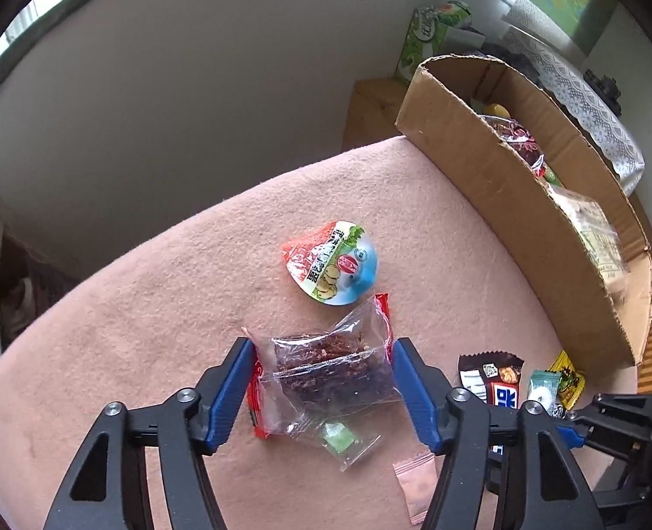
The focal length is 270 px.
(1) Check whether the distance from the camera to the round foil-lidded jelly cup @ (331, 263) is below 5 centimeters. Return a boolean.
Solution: False
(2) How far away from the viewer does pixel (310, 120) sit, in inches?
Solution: 26.3 inches
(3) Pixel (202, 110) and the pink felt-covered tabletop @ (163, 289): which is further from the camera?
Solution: Pixel (202, 110)
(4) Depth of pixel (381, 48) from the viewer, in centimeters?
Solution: 52.1 centimeters
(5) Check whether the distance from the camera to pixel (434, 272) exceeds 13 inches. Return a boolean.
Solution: False
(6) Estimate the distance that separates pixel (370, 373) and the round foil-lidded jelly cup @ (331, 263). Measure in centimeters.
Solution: 5.3 centimeters
